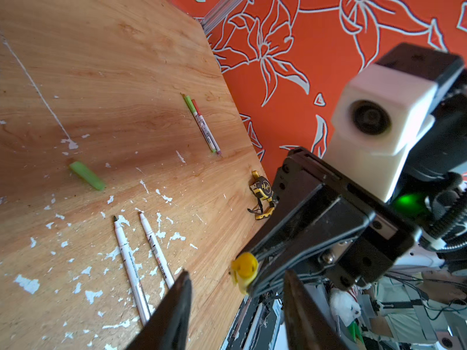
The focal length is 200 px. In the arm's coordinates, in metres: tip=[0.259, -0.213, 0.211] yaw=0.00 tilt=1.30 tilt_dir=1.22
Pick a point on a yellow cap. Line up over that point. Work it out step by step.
Yellow cap: at (244, 269)
Going straight down, the gripper lands at: (70, 310)
Gap right in the picture: about 0.012 m
Gap up in the picture: about 0.007 m
Picture right, in the arm's axes = (cos(yaw), sin(yaw)) = (cos(0.00), sin(0.00)) = (1.000, 0.000)
Picture up, in the arm's axes = (-sin(yaw), cos(yaw)) = (0.000, 1.000)
Move = gap right * picture right + gap up * picture up = 0.012 * (1.000, 0.000) + 0.007 * (0.000, 1.000) = (0.012, 0.007) m
Target = tip + move = (0.259, -0.213) + (0.012, 0.007) = (0.271, -0.206) m
Distance to move = sqrt(0.012^2 + 0.007^2) = 0.014 m
Lined up before the move (within 0.02 m)? 0.014 < 0.02, so yes
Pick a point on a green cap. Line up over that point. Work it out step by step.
Green cap: at (88, 175)
Going straight down, the gripper lands at: (70, 310)
Gap right in the picture: about -0.041 m, ignoring height (the point only appears right of the landing spot because of the viewpoint)
Gap up in the picture: about 0.122 m
Picture right, in the arm's axes = (cos(yaw), sin(yaw)) = (cos(0.00), sin(0.00)) = (1.000, 0.000)
Picture up, in the arm's axes = (-sin(yaw), cos(yaw)) = (0.000, 1.000)
Move = gap right * picture right + gap up * picture up = -0.041 * (1.000, 0.000) + 0.122 * (0.000, 1.000) = (-0.041, 0.122) m
Target = tip + move = (0.259, -0.213) + (-0.041, 0.122) = (0.218, -0.091) m
Distance to move = sqrt((-0.041)^2 + 0.122^2) = 0.129 m
Lined up before the move (within 0.02 m)? 0.129 >= 0.02, so no
